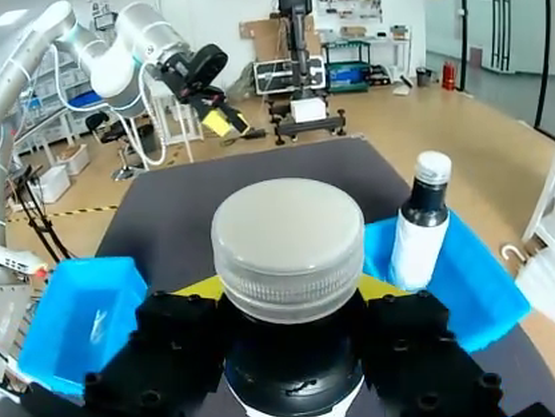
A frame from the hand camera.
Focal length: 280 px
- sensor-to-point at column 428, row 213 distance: 27.9 cm.
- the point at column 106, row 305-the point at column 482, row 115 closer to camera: The point at column 106, row 305.
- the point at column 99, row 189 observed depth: 229.6 cm.
